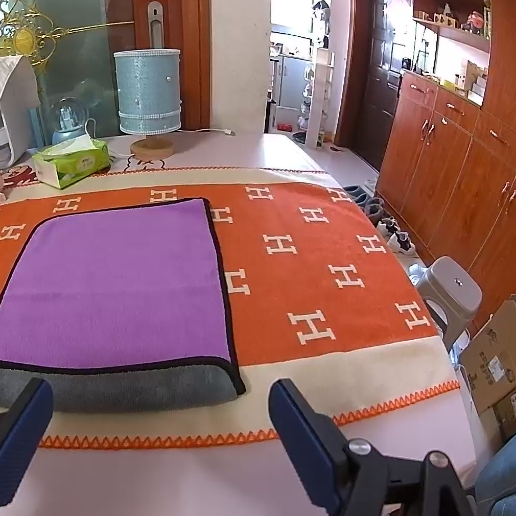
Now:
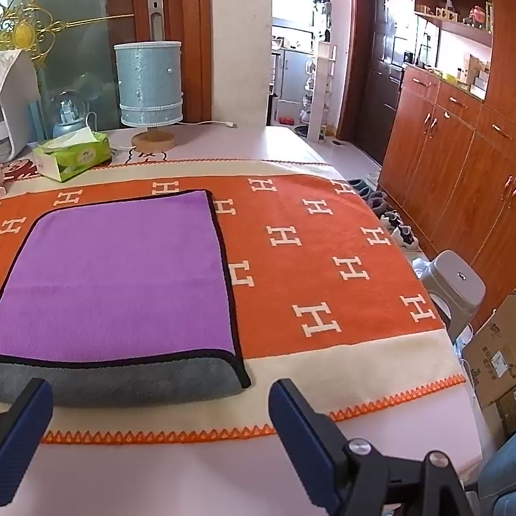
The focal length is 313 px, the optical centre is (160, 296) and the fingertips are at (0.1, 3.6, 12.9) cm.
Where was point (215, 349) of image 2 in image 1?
[212, 357]
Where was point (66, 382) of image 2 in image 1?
[66, 388]
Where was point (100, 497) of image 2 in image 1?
[99, 500]
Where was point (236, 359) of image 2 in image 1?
[231, 366]
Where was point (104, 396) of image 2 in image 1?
[103, 402]
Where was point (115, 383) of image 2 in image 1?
[114, 389]
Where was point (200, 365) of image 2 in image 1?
[197, 372]
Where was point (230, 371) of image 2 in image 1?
[226, 378]
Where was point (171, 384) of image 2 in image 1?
[168, 391]
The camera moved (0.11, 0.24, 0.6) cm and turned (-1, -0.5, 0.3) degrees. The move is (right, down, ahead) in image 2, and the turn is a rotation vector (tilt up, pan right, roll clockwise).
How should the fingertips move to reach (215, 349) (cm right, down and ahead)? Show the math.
Same point in image 1: (212, 357)
Lens distortion: small
With the camera's turn undone = (212, 357) rotated by (1, 0.5, -0.3) degrees = (215, 351)
Disparity in y = 351 - 349 = 2 px, too small to triangulate
Estimated depth: about 28.9 cm
Right of the camera: about 5.2 cm
Down from the camera: about 5.0 cm
Offset = (right, down, depth) - fingertips = (5.2, 5.0, 28.9) - (0.1, 3.6, 12.9) = (5.1, 1.4, 16.0) cm
If I closed now, would that point be between the fingertips? no
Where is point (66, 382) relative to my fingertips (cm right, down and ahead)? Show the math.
Same point in image 1: (66, 388)
Lens distortion: small
With the camera's turn undone = (66, 388) rotated by (1, 0.5, -0.3) degrees = (70, 382)
Disparity in x = 70 - 66 = 4 px, too small to triangulate
Estimated depth: about 28.0 cm
Right of the camera: about -8.9 cm
Down from the camera: about 8.1 cm
Offset = (right, down, depth) - fingertips = (-8.9, 8.1, 28.0) - (0.1, 3.6, 12.9) = (-9.0, 4.5, 15.1) cm
If I closed now, would that point be between the fingertips? no
